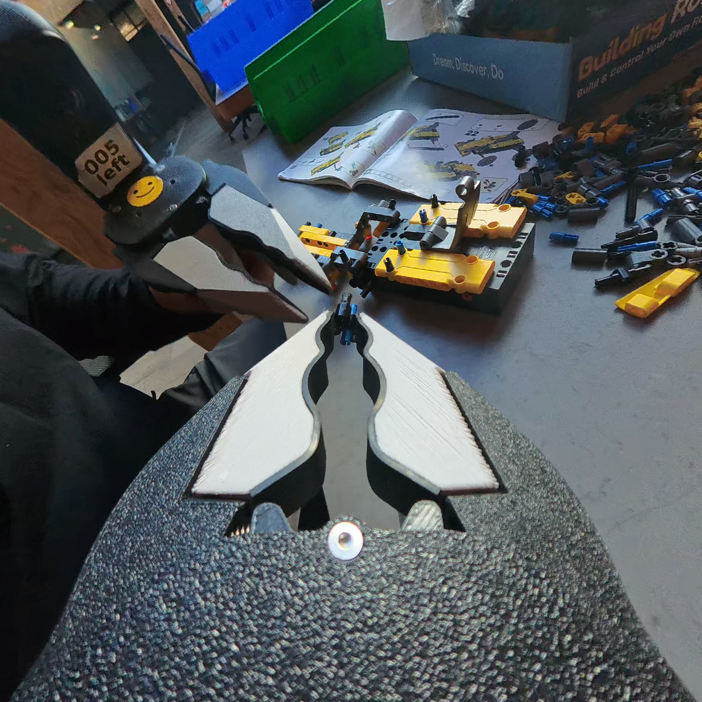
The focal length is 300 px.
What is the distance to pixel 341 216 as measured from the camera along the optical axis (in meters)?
0.334

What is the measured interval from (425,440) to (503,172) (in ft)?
0.905

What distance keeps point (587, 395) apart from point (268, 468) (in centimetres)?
15.5

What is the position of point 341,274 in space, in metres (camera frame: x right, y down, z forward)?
(-0.008, -0.071, 0.279)

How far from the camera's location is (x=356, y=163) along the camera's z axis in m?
0.358

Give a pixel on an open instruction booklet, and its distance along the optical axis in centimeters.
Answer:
[398, 154], 32.2 centimeters

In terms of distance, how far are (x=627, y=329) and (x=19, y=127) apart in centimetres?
31.2

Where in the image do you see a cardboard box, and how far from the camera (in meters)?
(535, 72), 0.254 meters

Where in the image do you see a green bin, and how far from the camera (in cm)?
(323, 64), 46.5 cm

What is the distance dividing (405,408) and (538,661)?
51 millimetres

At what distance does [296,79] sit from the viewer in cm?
46.7

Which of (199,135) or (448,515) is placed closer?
(448,515)

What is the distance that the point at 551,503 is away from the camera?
62mm

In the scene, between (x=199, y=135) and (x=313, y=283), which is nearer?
(x=313, y=283)

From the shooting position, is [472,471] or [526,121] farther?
[526,121]

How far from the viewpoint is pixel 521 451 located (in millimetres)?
73

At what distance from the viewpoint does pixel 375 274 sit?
21.2cm

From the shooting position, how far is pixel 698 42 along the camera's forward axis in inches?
9.29

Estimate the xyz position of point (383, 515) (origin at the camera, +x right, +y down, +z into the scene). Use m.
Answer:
(0.017, 0.084, 0.157)

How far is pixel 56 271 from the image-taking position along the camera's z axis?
33.4 cm
